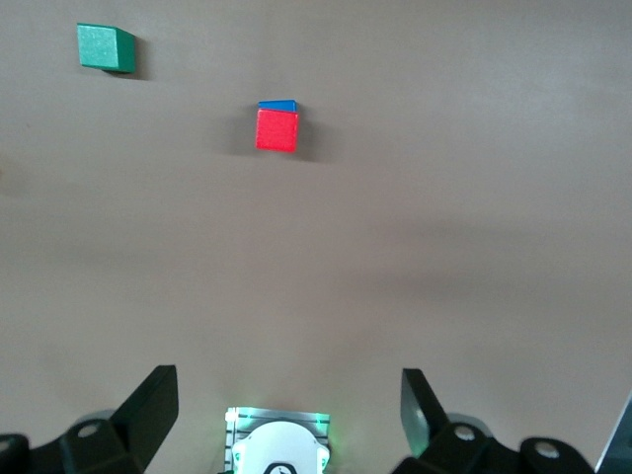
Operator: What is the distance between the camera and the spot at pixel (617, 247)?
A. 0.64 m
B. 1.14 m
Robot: A. 0.64 m
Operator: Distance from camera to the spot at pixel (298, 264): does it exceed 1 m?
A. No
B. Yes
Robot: A. No
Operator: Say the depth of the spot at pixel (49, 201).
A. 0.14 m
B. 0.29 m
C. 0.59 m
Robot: C. 0.59 m
